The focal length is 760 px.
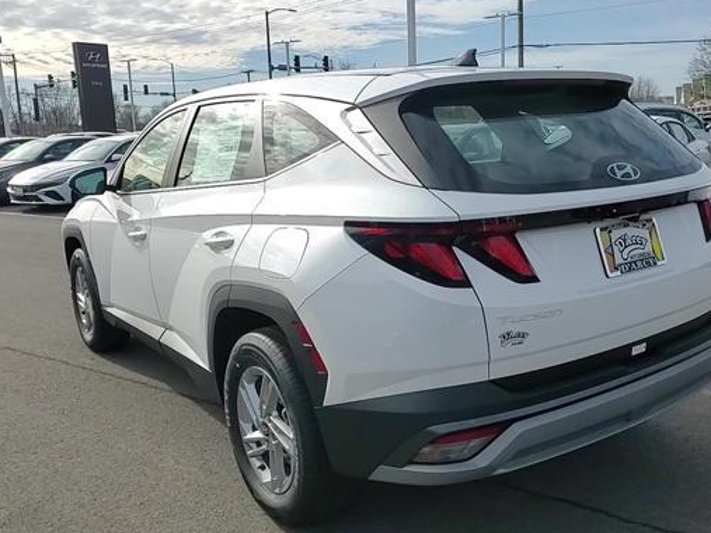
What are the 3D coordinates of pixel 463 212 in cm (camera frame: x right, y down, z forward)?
(35, -17, 242)

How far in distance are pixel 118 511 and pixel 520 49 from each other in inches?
1659

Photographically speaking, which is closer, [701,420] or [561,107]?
[561,107]

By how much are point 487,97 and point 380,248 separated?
80 centimetres

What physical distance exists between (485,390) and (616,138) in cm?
126

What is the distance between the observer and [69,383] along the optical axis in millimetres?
5039

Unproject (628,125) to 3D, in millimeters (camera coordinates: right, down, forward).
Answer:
(1160, -598, 3168)

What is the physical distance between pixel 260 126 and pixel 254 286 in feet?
2.67

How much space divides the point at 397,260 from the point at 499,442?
2.28 feet

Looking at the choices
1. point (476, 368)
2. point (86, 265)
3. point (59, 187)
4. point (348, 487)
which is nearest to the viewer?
point (476, 368)

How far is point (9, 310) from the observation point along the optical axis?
23.6 ft

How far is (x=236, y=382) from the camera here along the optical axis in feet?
10.7

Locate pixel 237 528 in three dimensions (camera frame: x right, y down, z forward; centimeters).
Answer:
(-48, 108, 315)

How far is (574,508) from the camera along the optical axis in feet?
10.3

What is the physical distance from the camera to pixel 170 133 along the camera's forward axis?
4306mm

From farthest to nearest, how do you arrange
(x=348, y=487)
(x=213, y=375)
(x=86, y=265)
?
(x=86, y=265)
(x=213, y=375)
(x=348, y=487)

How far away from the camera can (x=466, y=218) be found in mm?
2417

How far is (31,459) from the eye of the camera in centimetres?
393

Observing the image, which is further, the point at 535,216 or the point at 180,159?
the point at 180,159

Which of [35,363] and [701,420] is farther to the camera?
[35,363]

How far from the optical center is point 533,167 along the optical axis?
269 cm

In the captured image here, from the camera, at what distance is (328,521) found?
308 centimetres

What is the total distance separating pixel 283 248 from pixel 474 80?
957 mm
